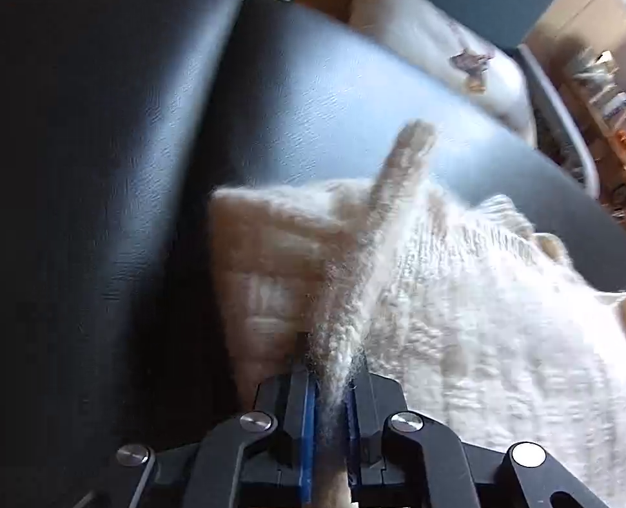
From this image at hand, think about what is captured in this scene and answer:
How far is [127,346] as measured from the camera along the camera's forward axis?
0.151 meters

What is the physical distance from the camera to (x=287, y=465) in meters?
0.073

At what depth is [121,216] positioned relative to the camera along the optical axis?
6.89 inches

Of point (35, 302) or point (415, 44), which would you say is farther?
point (415, 44)

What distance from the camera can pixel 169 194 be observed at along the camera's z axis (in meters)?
0.194

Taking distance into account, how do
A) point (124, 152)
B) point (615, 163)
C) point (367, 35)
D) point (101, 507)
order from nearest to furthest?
point (101, 507) → point (124, 152) → point (367, 35) → point (615, 163)

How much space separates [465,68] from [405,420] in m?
0.775

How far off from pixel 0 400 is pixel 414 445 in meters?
0.150

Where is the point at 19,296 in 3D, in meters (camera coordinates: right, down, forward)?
(-0.125, 0.019, 0.134)

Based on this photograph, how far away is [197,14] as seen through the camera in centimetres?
27.6

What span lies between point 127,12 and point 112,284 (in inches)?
8.77

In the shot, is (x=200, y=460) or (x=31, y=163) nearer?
(x=200, y=460)

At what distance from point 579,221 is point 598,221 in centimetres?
10.5

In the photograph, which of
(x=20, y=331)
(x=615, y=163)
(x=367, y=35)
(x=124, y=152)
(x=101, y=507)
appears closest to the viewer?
(x=101, y=507)

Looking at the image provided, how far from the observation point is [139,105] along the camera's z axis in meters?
0.208

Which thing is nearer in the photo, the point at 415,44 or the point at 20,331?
the point at 20,331

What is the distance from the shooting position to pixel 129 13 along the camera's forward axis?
0.791 ft

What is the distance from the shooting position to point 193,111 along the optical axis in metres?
0.227

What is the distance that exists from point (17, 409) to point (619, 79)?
6.097 ft

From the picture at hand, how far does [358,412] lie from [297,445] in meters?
0.017

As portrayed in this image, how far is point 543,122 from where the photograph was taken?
0.781m

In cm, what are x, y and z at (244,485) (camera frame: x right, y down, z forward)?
(-1.4, 4.5, 6.7)

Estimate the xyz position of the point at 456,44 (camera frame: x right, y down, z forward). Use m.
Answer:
(0.289, -0.424, 0.685)
